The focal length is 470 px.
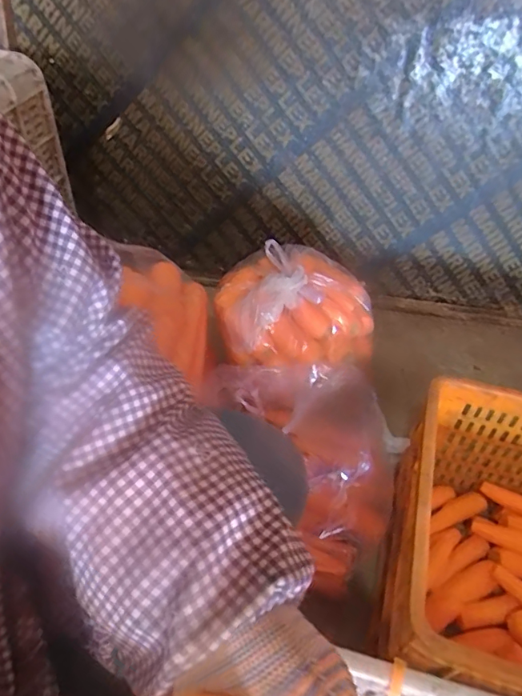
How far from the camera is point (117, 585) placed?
0.720 feet

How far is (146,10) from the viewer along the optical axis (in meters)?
0.92

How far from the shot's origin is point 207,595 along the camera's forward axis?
0.20 meters

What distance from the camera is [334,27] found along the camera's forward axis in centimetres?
86.9

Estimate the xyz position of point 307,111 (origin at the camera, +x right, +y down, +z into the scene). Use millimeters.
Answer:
(93, -468, 933)

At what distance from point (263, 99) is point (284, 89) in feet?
0.15

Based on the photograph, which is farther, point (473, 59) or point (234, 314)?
point (473, 59)

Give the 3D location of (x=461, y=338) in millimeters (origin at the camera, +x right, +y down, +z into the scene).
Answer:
(441, -22, 1039)

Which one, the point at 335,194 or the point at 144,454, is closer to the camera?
the point at 144,454

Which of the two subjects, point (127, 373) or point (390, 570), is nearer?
point (127, 373)

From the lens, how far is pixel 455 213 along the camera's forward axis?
950 mm

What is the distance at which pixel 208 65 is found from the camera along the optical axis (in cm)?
94.6

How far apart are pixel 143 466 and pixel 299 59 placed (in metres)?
0.90

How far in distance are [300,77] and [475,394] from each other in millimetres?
681

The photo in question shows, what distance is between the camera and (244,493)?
0.24 metres

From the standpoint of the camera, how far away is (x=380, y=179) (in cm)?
95.9

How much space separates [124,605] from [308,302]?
53.4 cm

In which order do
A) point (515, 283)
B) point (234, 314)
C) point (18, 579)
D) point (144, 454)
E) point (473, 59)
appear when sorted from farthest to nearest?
point (515, 283) > point (473, 59) > point (234, 314) > point (18, 579) > point (144, 454)

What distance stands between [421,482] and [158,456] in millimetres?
380

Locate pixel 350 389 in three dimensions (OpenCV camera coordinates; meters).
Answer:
(0.122, 0.056, 0.644)

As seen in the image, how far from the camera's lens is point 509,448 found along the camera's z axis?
66.1 centimetres

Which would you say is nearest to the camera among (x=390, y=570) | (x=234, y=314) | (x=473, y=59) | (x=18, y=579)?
(x=18, y=579)

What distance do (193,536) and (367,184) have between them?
907 mm
